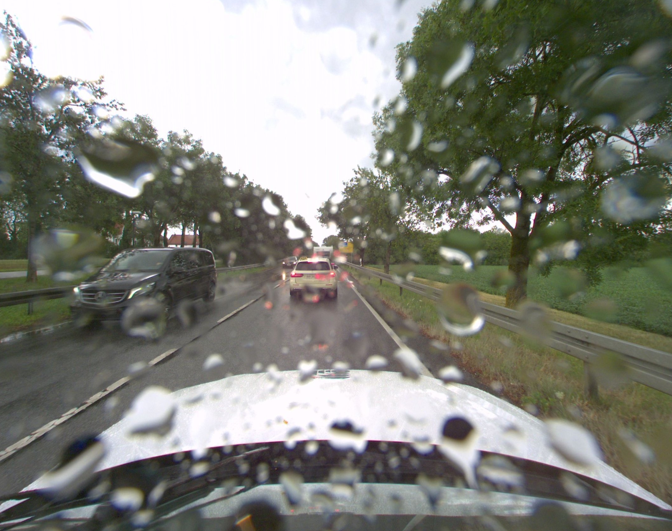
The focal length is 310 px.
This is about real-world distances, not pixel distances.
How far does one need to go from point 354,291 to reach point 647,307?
14128 millimetres

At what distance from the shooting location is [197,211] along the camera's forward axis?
3021 cm

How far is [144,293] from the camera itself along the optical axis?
730 centimetres

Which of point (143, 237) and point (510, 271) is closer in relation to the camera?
point (510, 271)

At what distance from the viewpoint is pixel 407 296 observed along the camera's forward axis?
11049 millimetres

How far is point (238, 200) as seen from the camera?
1361 inches

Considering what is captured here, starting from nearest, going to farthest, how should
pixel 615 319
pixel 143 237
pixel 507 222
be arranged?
1. pixel 507 222
2. pixel 615 319
3. pixel 143 237

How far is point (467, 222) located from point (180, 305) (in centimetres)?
1079

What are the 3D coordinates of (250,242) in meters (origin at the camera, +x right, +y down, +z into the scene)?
(-10.84, -2.80, 37.61)

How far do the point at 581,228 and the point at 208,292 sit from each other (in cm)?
951

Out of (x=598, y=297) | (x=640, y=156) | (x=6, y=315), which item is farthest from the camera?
(x=598, y=297)

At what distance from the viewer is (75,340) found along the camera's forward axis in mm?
8597

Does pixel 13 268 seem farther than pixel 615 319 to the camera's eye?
Yes

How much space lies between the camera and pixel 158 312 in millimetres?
7453

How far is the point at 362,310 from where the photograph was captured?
8663 mm

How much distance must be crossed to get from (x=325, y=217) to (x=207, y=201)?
2053cm

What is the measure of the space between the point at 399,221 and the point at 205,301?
66.6 ft

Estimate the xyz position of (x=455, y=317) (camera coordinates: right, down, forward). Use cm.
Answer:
(293, 125, 780)

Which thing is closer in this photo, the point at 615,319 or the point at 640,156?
the point at 640,156

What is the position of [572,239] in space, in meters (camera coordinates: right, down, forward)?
(4.14, -0.47, 5.62)

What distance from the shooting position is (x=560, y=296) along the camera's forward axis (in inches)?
735

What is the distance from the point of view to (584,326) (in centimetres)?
1107

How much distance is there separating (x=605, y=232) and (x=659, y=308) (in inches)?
564
